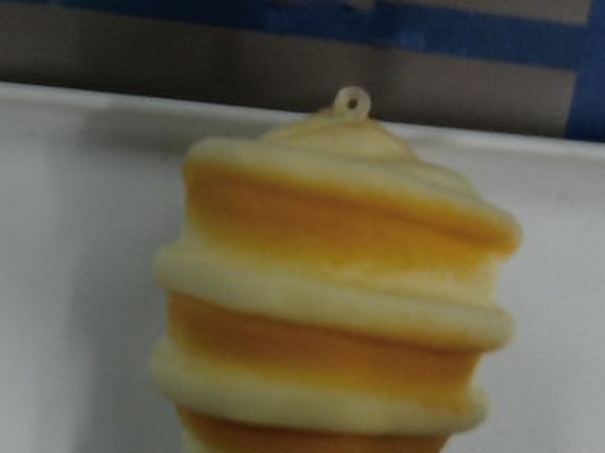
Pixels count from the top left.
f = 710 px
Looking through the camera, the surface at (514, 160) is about 6.5 inches away.
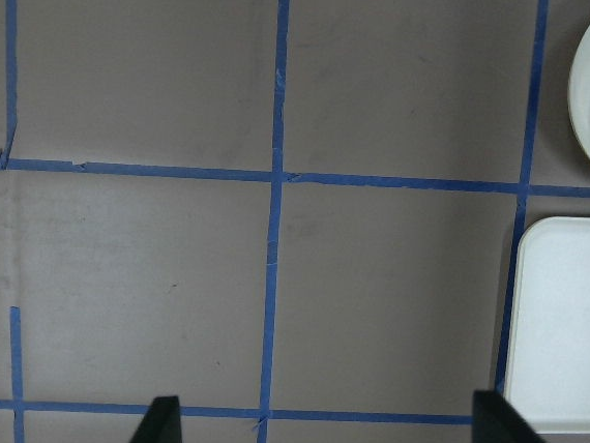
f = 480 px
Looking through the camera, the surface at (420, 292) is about 18.9 inches away.
